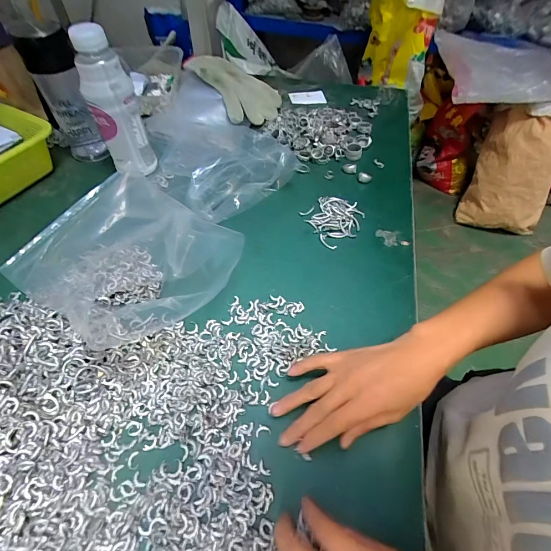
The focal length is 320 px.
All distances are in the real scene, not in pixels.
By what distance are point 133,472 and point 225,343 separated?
139mm

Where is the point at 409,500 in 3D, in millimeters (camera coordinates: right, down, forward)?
(114, 190, 271)

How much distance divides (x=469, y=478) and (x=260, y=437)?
170 mm

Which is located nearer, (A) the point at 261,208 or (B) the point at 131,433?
(B) the point at 131,433

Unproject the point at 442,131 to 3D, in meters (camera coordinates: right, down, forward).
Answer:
(0.781, -0.674, 1.502)

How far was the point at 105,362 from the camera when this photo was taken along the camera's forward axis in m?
0.329

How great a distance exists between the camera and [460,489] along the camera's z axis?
253mm

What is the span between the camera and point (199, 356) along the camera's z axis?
0.344 meters

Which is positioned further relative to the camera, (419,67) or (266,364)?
(419,67)

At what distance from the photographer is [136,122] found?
0.461 m

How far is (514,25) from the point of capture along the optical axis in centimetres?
144.4

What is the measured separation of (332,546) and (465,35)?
1.916m

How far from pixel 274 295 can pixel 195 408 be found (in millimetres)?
152

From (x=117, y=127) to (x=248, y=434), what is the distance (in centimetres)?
43.5

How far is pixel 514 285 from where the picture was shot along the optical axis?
32.5 cm

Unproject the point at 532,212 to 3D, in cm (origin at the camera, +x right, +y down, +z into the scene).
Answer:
(113.3, -27.7, 141.3)

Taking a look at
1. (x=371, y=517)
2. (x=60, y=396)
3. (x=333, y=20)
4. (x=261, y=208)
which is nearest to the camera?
(x=371, y=517)

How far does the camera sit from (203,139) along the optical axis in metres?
0.552

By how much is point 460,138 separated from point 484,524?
1.670 m

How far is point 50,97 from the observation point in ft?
1.555

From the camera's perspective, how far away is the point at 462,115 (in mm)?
1407

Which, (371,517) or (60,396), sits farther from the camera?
(60,396)

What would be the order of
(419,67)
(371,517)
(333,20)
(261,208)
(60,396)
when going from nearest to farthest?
1. (371,517)
2. (60,396)
3. (261,208)
4. (419,67)
5. (333,20)
